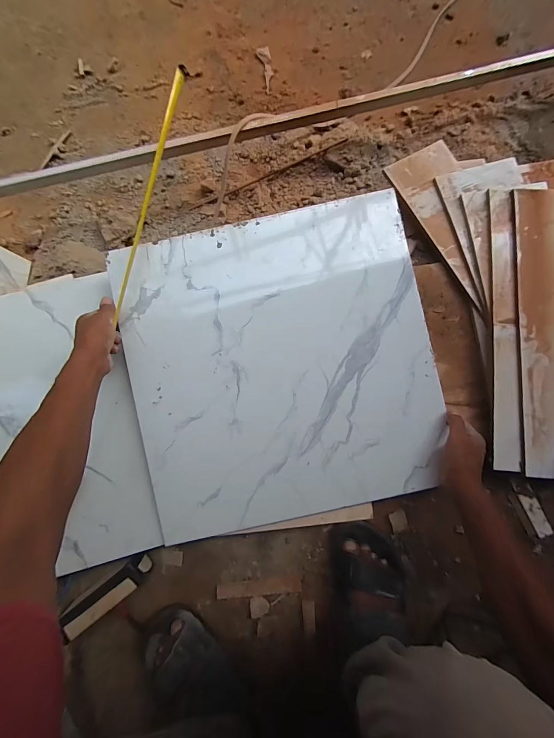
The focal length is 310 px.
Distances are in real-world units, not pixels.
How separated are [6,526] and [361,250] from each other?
55.2 centimetres

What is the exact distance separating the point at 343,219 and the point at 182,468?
1.606ft

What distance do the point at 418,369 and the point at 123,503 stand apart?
0.544m

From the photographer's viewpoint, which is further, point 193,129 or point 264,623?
point 193,129

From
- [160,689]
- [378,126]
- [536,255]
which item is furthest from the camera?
[378,126]

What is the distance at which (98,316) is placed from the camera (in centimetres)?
45.1

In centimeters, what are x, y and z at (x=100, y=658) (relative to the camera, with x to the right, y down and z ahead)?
(-30.8, 50.4, 54.3)

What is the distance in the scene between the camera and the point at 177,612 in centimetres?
51.3

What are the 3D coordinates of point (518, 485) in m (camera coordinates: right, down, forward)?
(0.430, 0.208, 0.555)

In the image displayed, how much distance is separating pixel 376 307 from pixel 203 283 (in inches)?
11.43

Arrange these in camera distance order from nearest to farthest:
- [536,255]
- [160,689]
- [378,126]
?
[160,689], [536,255], [378,126]

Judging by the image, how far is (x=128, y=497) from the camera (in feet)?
1.758

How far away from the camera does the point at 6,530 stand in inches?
10.01

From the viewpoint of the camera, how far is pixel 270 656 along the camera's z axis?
51.7cm

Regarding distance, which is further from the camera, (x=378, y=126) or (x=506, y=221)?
(x=378, y=126)

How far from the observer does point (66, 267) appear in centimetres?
64.2

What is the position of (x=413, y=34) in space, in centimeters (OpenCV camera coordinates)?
(36.3, -88.9, 82.7)

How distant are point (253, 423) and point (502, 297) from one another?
0.485 meters

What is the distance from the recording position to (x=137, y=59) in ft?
2.804

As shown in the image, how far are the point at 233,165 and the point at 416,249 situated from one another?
1.606 ft

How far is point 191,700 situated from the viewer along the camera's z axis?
488 mm

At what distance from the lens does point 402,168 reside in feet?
2.030
